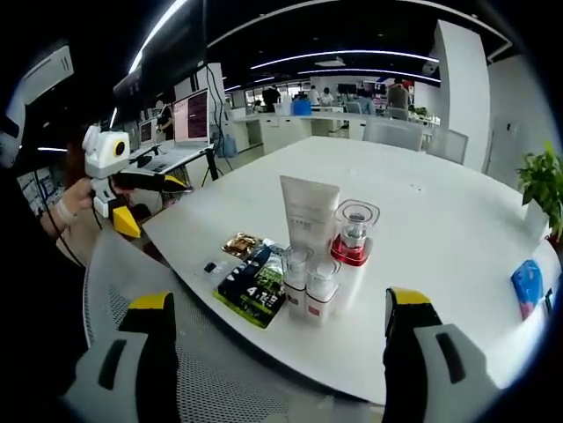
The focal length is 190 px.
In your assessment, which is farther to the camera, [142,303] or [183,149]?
[183,149]

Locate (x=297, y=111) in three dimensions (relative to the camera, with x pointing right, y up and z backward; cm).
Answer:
(28.4, 160.0, -268.6)

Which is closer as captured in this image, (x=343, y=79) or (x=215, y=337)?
(x=215, y=337)

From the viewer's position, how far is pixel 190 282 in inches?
11.67

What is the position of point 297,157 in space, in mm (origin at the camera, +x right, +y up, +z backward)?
(80, 244, -823)

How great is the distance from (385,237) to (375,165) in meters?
0.444

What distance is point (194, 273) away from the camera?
316 millimetres

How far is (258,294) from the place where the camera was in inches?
10.55

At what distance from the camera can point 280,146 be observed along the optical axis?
3.045 meters

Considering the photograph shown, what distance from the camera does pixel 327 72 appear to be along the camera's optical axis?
4.559m

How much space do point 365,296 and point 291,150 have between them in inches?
32.80

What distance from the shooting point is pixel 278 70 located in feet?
15.689

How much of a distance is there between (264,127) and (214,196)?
9.282 feet

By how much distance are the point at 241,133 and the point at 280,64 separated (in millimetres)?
3085

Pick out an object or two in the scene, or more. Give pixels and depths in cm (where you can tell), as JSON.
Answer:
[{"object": "white tube", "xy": [310, 212], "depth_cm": 17.2}, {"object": "clear-capped bottle", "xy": [354, 231]}, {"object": "dark green packet", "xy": [255, 286], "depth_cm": 28.3}, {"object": "blue cloth", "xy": [526, 283]}, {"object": "white worktop", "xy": [440, 221]}]

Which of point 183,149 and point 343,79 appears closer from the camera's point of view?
point 183,149

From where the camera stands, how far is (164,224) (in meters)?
0.475

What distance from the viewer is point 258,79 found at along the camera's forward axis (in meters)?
4.987
